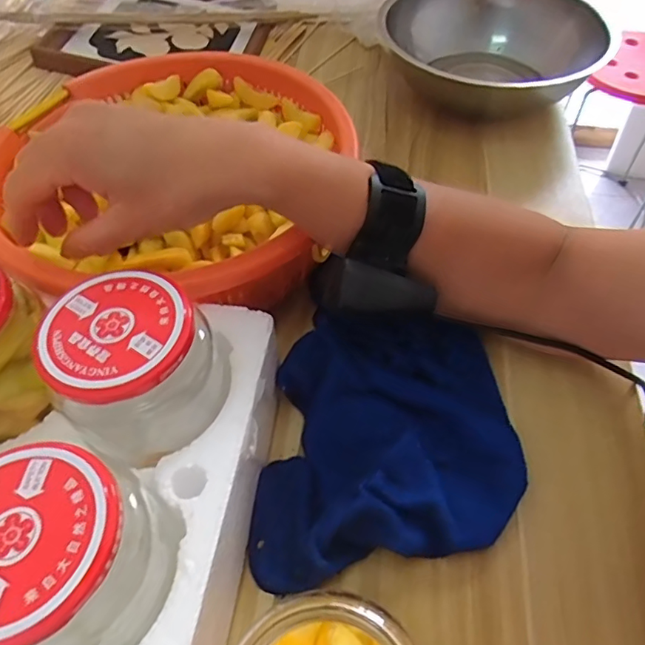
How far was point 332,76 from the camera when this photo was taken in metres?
0.60

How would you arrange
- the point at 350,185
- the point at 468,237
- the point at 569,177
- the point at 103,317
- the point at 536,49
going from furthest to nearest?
the point at 536,49 > the point at 569,177 > the point at 468,237 > the point at 350,185 > the point at 103,317

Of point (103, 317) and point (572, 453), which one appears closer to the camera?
point (103, 317)

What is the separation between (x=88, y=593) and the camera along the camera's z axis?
0.617 ft

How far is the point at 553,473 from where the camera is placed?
13.18 inches

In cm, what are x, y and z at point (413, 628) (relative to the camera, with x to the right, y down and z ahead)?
(5.0, 16.5, 28.4)

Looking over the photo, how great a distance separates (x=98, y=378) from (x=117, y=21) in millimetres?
559

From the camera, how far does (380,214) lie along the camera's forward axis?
0.979ft

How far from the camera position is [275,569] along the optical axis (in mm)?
298

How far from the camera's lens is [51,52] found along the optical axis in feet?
1.81

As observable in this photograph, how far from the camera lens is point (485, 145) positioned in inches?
20.34

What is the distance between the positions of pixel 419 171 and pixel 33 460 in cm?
43.5

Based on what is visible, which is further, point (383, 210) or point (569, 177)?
point (569, 177)

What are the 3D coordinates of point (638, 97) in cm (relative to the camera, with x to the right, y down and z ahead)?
(73.3, -52.2, 115.0)

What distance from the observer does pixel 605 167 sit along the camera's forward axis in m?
1.87

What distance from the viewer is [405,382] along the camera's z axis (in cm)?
35.1

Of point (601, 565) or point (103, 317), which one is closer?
point (103, 317)

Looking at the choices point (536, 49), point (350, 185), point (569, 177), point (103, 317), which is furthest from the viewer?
point (536, 49)

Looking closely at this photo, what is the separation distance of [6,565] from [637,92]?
1.48 metres

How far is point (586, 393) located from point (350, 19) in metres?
0.58

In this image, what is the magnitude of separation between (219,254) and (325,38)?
0.42 metres

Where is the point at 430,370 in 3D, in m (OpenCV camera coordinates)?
(0.076, 0.033, 0.362)

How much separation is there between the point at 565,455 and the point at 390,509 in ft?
0.43
